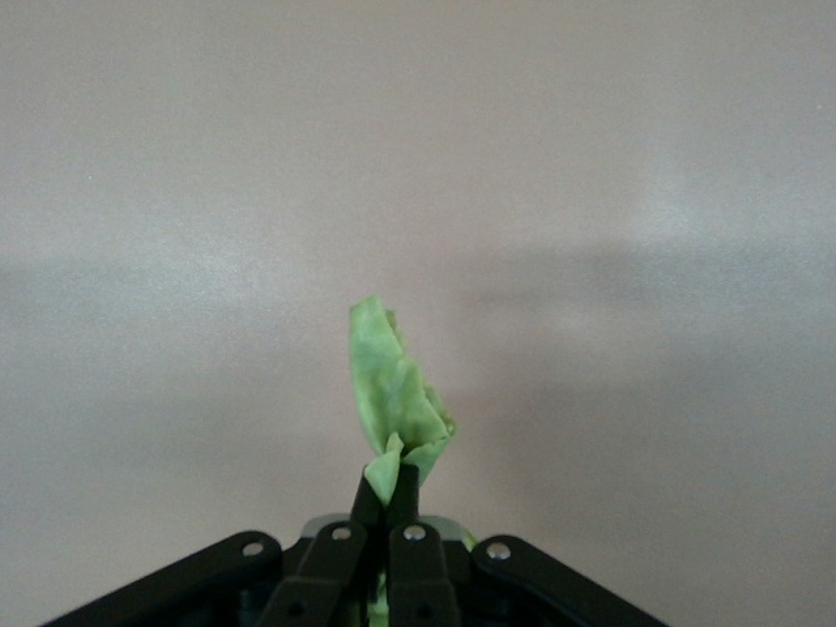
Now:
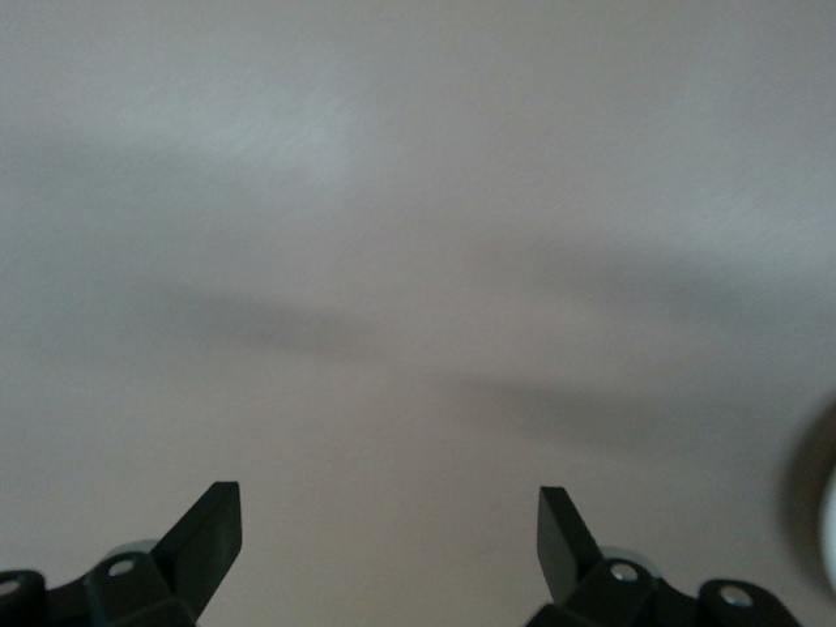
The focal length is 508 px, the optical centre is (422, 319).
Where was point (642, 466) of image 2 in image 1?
out of view
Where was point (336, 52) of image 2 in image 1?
[274, 305]
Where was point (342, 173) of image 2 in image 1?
[305, 425]
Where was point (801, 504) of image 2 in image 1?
out of view
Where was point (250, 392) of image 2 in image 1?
out of view
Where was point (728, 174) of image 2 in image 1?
[705, 344]
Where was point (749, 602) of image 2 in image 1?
on the gripper
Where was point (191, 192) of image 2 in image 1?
[139, 478]
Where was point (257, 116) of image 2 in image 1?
[201, 385]
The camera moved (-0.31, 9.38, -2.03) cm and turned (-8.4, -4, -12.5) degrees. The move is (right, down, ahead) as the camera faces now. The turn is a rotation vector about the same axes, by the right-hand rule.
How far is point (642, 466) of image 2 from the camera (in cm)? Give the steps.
In image 1: out of view, so can't triangulate
Depth ≈ 33.6 cm
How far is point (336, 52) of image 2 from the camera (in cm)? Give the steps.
In image 1: (274, 305)
Lens distortion: small
With the camera's turn undone = (274, 305) rotated by (8.4, 4, 12.5) degrees = (324, 203)
Disparity in y = 203 - 52 = 151 px
Pixels from centre = 203 - 319 = -116 px
Depth = (focal length * move down - pixels from centre * move ahead) / disparity = (508 * 9.38 - (-116) * (-2.03)) / 151 = (4765.04 - 235.48) / 151 = 4529.56 / 151 = 30.0 cm
